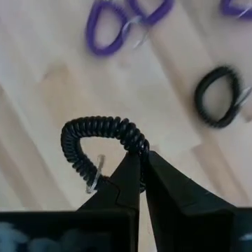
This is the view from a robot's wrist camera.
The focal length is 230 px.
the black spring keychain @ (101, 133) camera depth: 112 mm
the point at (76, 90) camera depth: 252 mm
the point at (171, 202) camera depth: 64 mm
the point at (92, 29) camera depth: 230 mm
